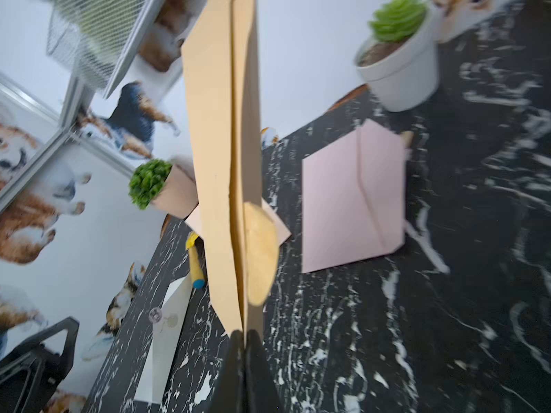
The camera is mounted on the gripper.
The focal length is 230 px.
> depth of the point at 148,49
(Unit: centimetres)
I'd say 47.3 cm.
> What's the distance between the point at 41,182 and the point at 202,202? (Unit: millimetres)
833 mm
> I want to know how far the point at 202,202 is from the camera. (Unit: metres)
Somewhere near 0.100 m.
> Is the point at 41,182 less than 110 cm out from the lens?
Yes
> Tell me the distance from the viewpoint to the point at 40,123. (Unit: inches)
Around 24.9 in.
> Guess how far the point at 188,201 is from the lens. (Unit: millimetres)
The camera is 669 mm from the point at 188,201.
